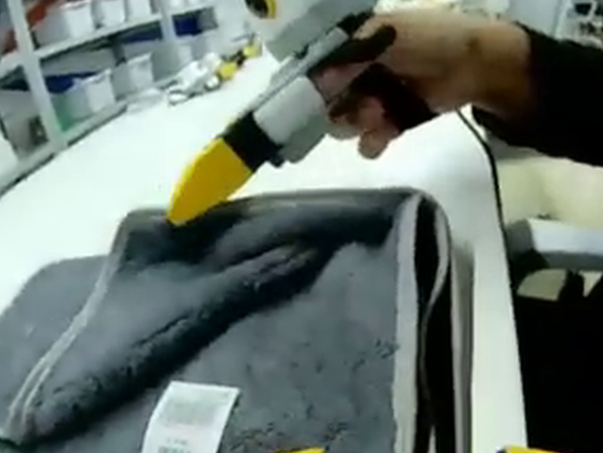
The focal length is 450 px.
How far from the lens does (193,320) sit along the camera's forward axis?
19.5 centimetres

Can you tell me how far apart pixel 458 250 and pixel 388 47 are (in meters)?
0.12

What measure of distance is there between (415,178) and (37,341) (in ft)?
0.97

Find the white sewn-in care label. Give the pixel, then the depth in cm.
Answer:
(187, 449), 15.0 cm

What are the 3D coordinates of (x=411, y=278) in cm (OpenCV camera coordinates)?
(4.3, 2.1, 17.3)

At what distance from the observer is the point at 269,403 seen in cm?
15.9

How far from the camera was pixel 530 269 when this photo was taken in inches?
14.86

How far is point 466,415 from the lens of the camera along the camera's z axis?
0.469 feet

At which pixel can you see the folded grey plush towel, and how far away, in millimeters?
(242, 331), 193 millimeters

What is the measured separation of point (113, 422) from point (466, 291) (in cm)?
17.4

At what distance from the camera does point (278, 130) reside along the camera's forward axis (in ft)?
0.74

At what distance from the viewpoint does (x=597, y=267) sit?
349mm

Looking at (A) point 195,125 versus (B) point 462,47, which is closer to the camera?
(B) point 462,47

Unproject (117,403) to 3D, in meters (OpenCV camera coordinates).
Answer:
(-0.086, 0.075, 0.178)

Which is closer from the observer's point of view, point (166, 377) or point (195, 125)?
point (166, 377)

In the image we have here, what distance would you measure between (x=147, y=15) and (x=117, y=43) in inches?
20.79

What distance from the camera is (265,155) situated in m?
0.23

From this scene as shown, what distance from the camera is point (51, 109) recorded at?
2.32 m

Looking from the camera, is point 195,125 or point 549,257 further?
point 195,125
